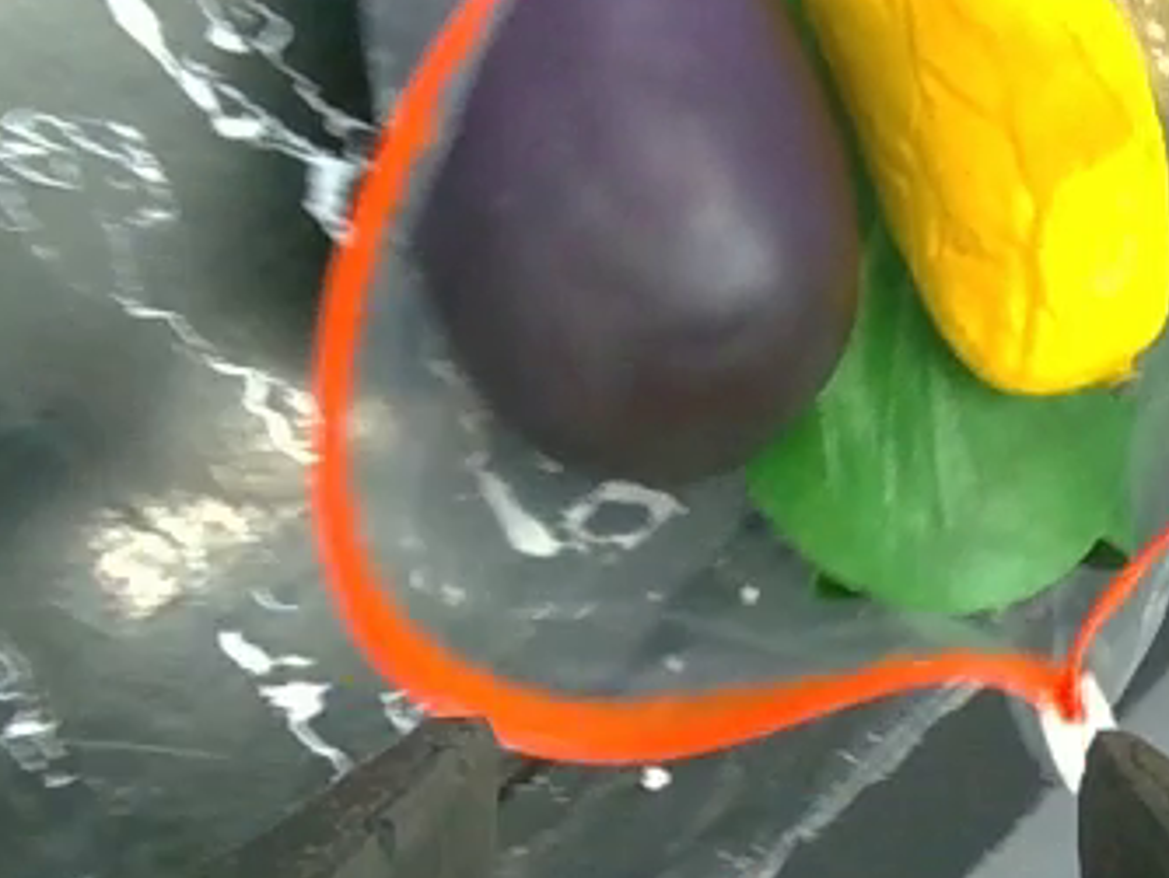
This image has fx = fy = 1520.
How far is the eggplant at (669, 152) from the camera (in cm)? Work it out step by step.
Actual size ≈ 6.8 cm
Edges: (425, 272), (815, 81)
Size in pixels = √((815 − 425)² + (272 − 81)²) = 434 px
Depth = focal length × actual size ÷ size in pixels = 1520 × 6.8 ÷ 434 = 23.8 cm
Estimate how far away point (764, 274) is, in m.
0.230
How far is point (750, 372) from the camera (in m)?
0.236
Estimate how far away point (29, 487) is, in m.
0.299
